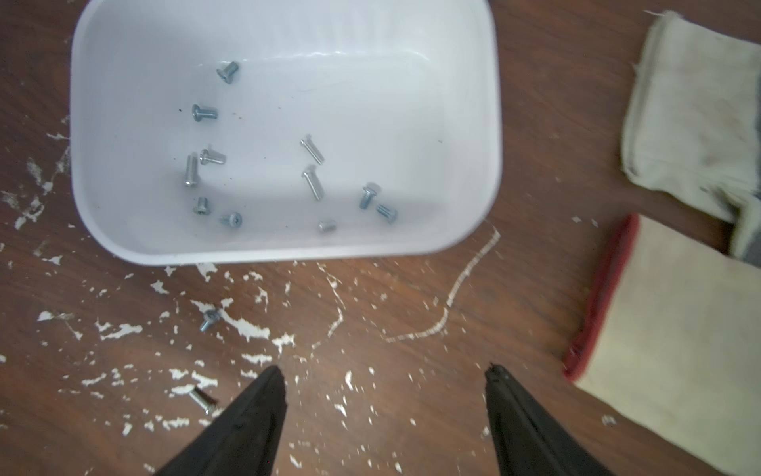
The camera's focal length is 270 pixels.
1. How distant is the white rectangular plastic storage box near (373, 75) from the gripper fingertips? Answer in a sentence.
The gap between the jaw tips and the white rectangular plastic storage box is about 20.2 centimetres.
2. Please say whether the longer screw near (310, 175) lies to the right of the robot's hand.
No.
3. How far forward, along the gripper's axis, is the longer screw near (310, 175) from the tips of the jaws? Answer in a sentence.
The longer screw near (310, 175) lies ahead of the gripper tips, along the gripper axis, by 14.5 centimetres.
4. How far are the fingers' ends from the small stray screw near (384, 210)? Answer in a sentence.
Distance from the claw tips to the small stray screw near (384, 210) is estimated at 13.1 centimetres.
